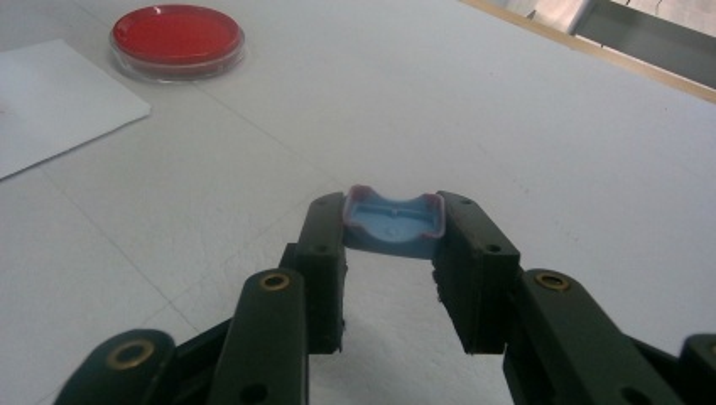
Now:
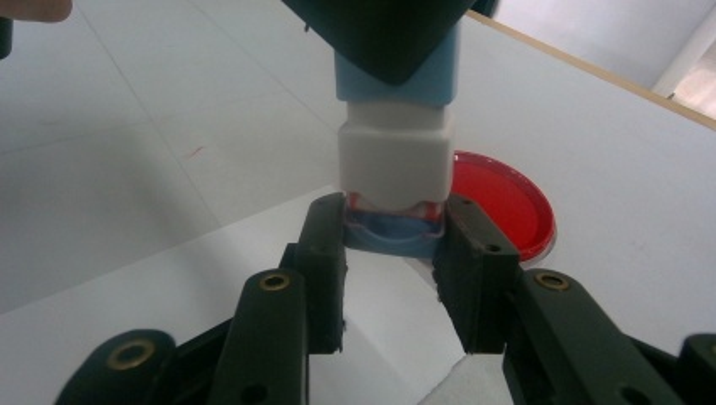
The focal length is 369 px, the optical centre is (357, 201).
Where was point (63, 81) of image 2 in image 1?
out of view
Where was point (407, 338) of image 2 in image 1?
[96, 114]
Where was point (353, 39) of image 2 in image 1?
moved
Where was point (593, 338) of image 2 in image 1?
on the gripper
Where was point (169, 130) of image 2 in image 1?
out of view
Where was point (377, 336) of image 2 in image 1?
[70, 115]
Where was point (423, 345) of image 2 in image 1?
[108, 116]
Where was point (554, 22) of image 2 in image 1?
out of view
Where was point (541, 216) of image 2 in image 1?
[230, 38]
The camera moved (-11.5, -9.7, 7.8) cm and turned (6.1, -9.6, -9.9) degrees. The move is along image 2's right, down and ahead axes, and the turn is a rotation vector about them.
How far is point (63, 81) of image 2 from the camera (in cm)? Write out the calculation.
Match in image 1: out of view, so can't triangulate
Depth: about 22.9 cm
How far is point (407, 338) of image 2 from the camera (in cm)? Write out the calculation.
Match in image 1: (96, 114)
Lens distortion: small
Corrected for the turn = (96, 114) rotated by (-6.1, 9.6, 9.9) degrees = (197, 127)
Parallax in y = 127 - 338 = -211 px
Pixels from centre = 127 - 201 = -74 px
Depth = (focal length * move down - pixels from centre * move ahead) / parallax = (369 * (-9.7) - (-74) * 7.8) / (-211) = (-3579.3 - (-577.2)) / (-211) = -3002.1 / (-211) = 14.2 cm
